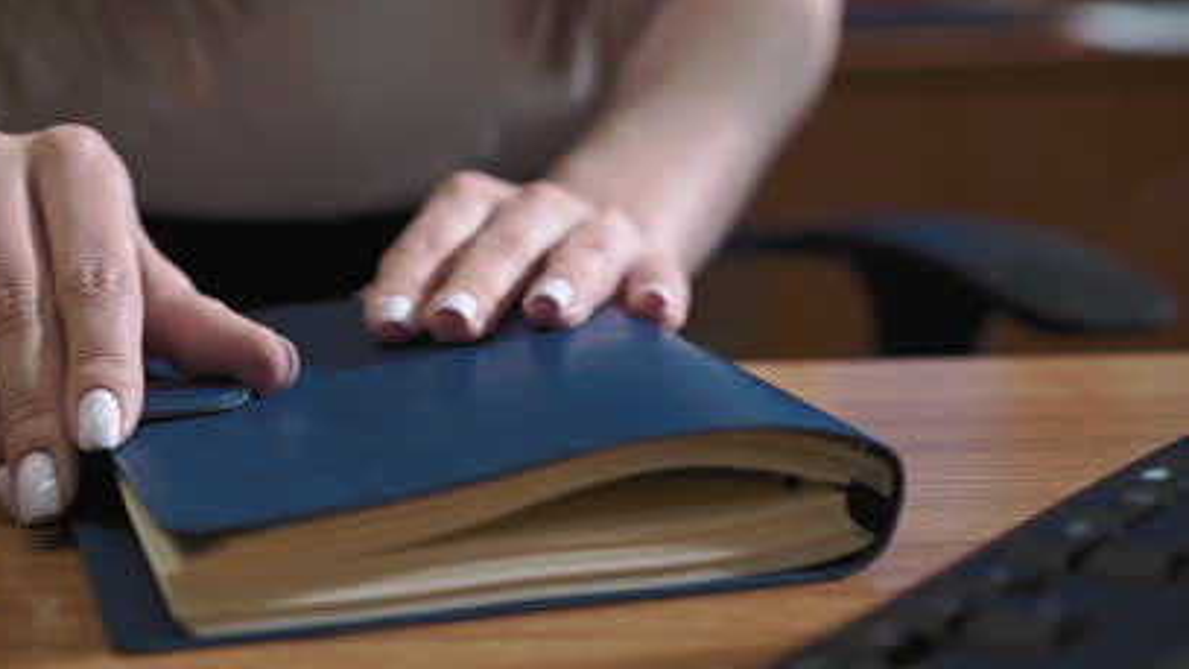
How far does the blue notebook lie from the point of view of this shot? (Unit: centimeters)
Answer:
About 51.8 cm.
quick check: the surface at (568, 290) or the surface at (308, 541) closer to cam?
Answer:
The surface at (308, 541).
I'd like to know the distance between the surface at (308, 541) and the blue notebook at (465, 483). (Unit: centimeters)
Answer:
About 3.1 cm.
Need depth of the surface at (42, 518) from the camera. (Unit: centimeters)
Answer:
About 57.3 cm.
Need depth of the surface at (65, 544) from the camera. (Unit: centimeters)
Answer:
About 56.8 cm.
